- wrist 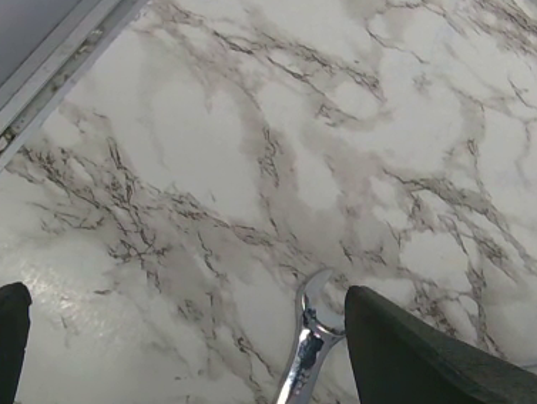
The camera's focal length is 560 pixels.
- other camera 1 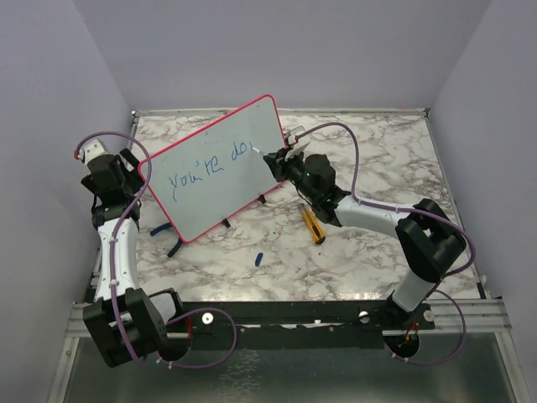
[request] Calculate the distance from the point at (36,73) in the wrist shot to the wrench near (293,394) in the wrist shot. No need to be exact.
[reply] The point at (36,73) in the wrist shot and the wrench near (293,394) in the wrist shot are 0.26 m apart.
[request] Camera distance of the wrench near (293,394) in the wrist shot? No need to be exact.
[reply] The wrench near (293,394) in the wrist shot appears at a camera distance of 0.34 m.
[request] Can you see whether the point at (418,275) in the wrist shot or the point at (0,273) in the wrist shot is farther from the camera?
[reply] Given the point at (418,275) in the wrist shot and the point at (0,273) in the wrist shot, the farther one from the lens is the point at (418,275) in the wrist shot.
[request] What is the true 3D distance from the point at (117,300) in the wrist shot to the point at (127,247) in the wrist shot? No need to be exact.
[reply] The actual distance between the point at (117,300) in the wrist shot and the point at (127,247) in the wrist shot is close to 0.03 m.
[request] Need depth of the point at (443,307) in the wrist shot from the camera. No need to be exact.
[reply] The camera sees the point at (443,307) in the wrist shot at a depth of 0.39 m.
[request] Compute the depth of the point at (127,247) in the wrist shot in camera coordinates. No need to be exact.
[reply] The point at (127,247) in the wrist shot appears at a camera distance of 0.33 m.
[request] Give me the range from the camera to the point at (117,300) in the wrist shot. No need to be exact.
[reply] Measured from the camera, the point at (117,300) in the wrist shot is 0.32 m away.
